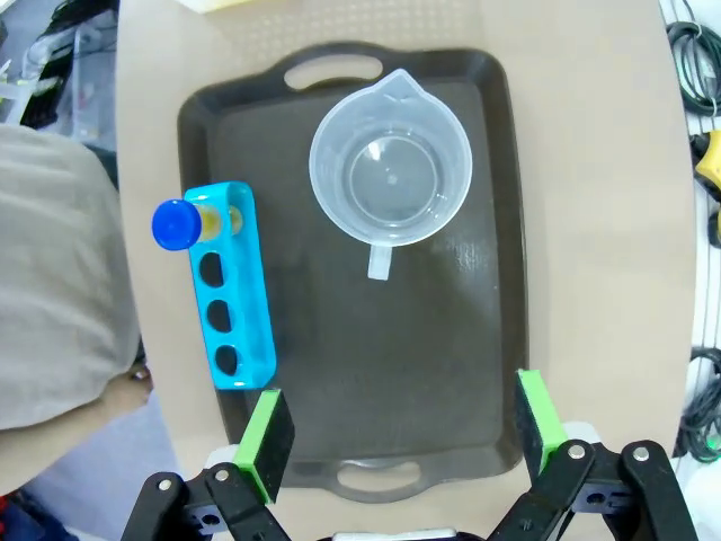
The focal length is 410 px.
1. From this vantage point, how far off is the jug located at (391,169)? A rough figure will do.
34 centimeters.
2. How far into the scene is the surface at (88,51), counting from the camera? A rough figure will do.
119 centimeters.
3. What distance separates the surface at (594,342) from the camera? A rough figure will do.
35 centimeters.
